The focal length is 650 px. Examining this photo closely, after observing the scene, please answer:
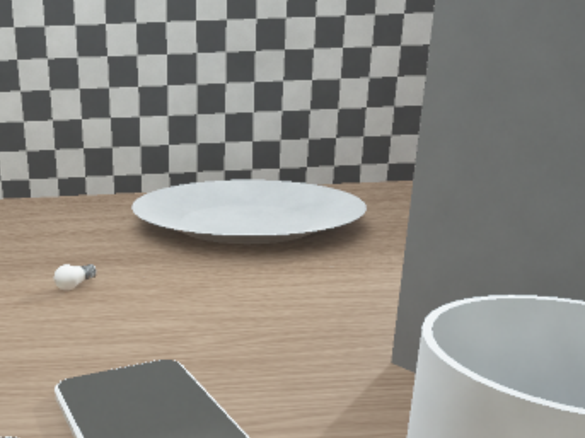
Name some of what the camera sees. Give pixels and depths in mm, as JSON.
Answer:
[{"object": "plate", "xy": [248, 210], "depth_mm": 740}]

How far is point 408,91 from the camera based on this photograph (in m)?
0.90

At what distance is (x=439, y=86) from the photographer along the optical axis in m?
0.36

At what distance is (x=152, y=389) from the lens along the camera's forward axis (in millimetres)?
338

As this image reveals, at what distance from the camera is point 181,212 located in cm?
71.7

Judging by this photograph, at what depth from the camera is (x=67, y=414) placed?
0.31 meters
